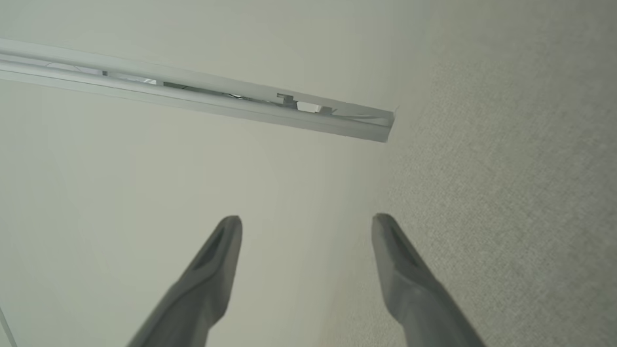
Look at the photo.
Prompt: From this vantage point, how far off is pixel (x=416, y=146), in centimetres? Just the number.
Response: 29.9

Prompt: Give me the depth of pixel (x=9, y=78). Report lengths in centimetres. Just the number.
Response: 61.9

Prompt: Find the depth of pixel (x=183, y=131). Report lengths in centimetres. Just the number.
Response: 70.1

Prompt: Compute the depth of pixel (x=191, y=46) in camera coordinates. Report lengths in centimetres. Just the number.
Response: 63.9

